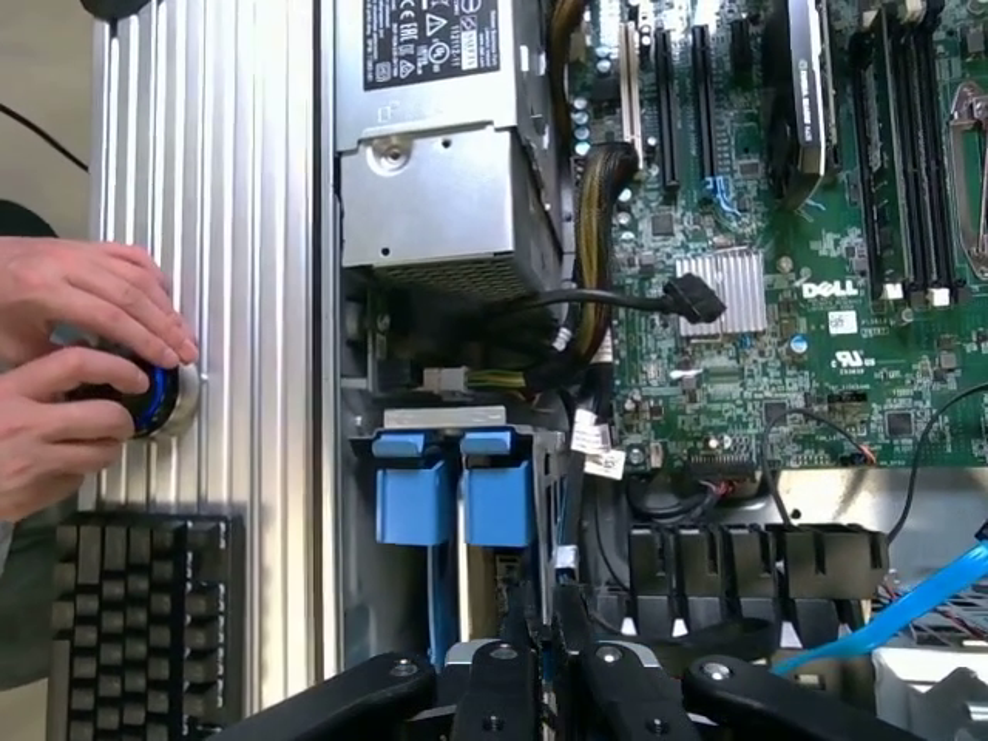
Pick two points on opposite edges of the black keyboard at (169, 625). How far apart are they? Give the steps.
Real size ≈ 12.3 cm
Edge pixels: (52, 624), (241, 627)
Size in the image = √((241 − 52)² + (627 − 624)²) = 189 px
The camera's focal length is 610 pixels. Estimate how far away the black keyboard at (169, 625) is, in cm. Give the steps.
Distance = focal length × real size ÷ size in the image = 610 × 12.3 ÷ 189 = 39.7 cm
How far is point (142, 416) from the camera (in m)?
0.387
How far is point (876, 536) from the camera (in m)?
0.238
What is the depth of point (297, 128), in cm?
42.0
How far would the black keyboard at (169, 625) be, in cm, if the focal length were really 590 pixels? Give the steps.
Distance = focal length × real size ÷ size in the image = 590 × 12.3 ÷ 189 = 38.4 cm
